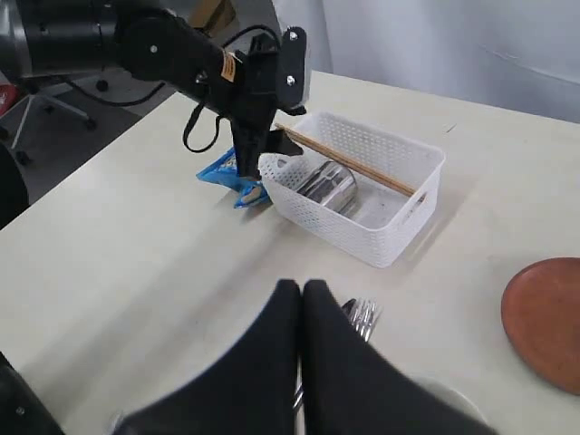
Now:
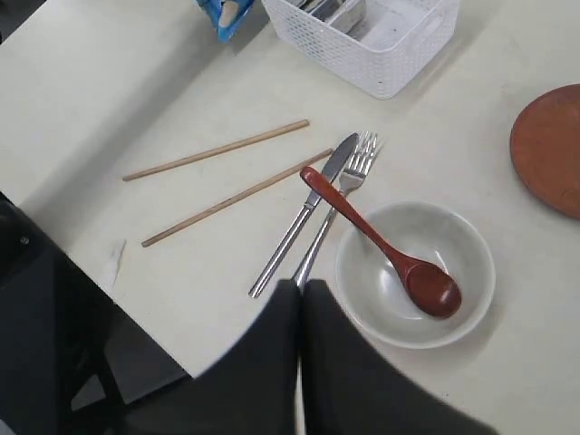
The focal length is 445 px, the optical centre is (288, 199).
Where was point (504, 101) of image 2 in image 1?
[491, 271]
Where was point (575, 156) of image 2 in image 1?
[564, 328]
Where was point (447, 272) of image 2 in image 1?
out of view
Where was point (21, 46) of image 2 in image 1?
[46, 211]
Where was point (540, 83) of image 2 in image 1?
[522, 256]
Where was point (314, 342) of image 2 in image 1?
on the gripper
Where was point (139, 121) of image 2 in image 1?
[148, 284]
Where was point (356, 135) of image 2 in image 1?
[355, 300]
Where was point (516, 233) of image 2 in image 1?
[519, 409]
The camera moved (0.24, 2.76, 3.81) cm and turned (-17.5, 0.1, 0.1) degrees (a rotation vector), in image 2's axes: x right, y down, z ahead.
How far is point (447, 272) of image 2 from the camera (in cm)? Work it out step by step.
Same point in image 1: out of view, so can't triangulate
Estimated depth ~ 41.2 cm
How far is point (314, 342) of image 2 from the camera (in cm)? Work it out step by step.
Same point in image 1: it moves with the camera, so can't triangulate
Estimated depth ~ 8.5 cm
